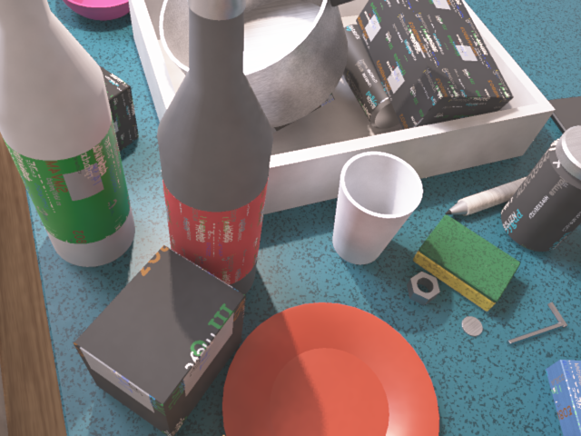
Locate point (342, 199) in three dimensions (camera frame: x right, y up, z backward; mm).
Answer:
(45, 16, -466)

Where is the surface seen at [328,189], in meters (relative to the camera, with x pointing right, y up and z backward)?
(0.039, 0.029, -0.556)

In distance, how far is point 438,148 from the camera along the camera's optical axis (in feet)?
1.856

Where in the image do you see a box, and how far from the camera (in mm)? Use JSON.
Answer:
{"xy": [164, 339], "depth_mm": 371}

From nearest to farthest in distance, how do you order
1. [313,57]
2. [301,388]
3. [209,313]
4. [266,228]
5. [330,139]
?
[209,313] → [301,388] → [313,57] → [266,228] → [330,139]

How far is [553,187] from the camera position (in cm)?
49.5

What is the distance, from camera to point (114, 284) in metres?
0.490

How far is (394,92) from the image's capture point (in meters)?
0.578

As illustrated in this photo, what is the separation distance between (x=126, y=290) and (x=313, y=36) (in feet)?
0.875

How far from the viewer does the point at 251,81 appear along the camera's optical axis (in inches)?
18.96

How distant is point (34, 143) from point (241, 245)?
0.523 feet

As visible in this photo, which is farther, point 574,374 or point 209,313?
point 574,374

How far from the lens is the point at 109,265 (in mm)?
500

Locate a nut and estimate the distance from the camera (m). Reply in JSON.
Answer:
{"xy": [425, 282], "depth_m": 0.522}

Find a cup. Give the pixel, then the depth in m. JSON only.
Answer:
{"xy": [378, 194], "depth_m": 0.522}

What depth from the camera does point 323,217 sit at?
1.836ft

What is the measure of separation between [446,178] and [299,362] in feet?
0.917

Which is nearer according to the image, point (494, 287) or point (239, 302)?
point (239, 302)

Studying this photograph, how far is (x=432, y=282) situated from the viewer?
1.687ft

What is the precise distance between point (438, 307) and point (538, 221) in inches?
5.14
